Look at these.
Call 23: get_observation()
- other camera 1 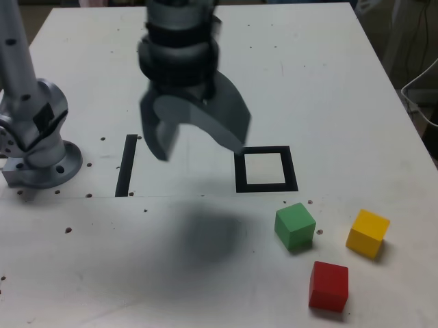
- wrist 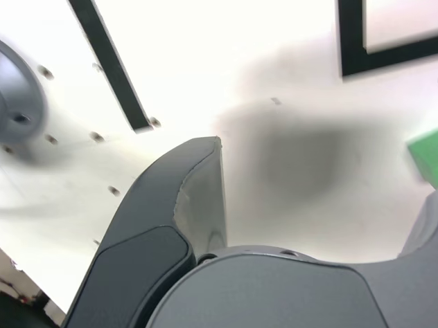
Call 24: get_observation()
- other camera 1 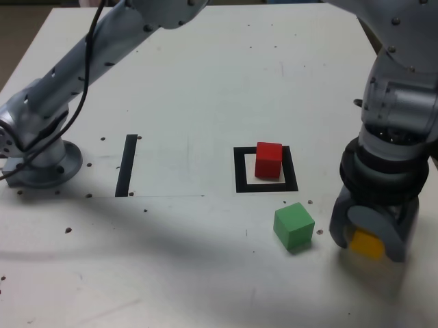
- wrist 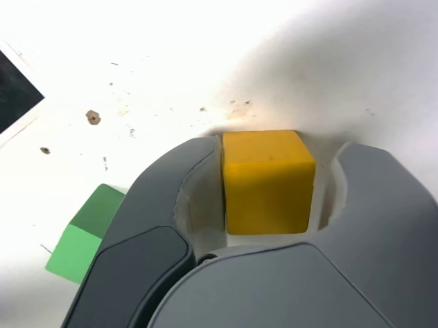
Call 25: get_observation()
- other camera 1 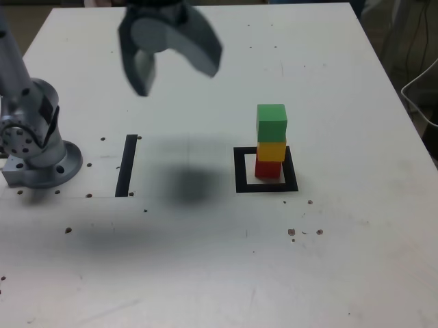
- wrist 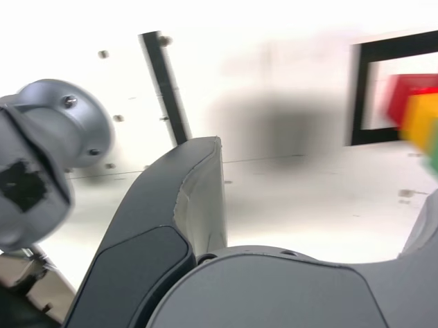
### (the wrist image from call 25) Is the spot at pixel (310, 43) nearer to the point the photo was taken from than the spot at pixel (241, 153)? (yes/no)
Yes

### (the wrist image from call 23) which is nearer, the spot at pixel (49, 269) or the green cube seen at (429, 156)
green cube seen at (429, 156)

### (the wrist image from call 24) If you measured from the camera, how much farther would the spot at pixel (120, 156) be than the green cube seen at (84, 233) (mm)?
24

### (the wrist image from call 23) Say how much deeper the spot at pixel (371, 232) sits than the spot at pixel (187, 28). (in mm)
89

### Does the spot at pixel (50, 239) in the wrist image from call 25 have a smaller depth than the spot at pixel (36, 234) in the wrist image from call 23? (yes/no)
No

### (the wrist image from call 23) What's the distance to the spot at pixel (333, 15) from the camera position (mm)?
192

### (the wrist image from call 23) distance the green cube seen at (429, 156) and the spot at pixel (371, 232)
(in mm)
117

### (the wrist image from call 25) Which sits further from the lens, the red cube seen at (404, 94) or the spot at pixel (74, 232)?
spot at pixel (74, 232)

